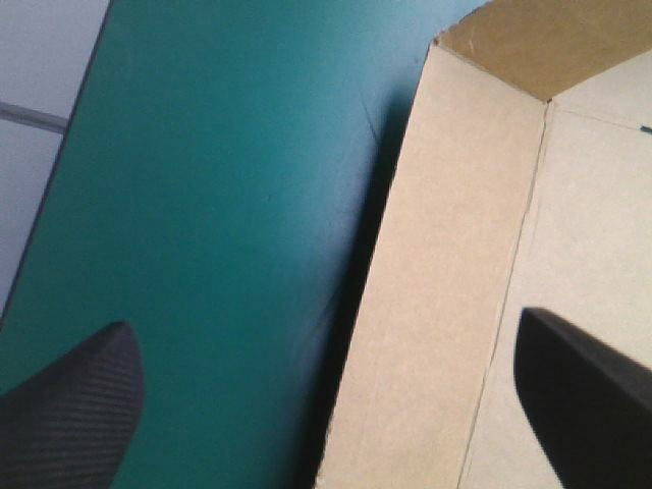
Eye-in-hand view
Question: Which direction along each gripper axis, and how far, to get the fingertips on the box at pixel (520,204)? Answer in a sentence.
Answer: The fingertips will meet the box at pixel (520,204) after a gripper-frame move of 11.9 cm to the right, 2.8 cm down and 18.6 cm forward.

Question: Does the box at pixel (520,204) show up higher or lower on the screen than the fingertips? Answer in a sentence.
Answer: In the image, the box at pixel (520,204) appears higher than the fingertips.

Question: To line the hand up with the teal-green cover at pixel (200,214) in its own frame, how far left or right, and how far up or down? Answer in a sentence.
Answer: Shift 7.1 cm to the left and 2.9 cm down.

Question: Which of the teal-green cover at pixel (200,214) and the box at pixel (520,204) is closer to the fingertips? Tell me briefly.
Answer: the teal-green cover

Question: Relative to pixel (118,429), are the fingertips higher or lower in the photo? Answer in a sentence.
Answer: In the photo, the fingertips appear higher than pixel (118,429).

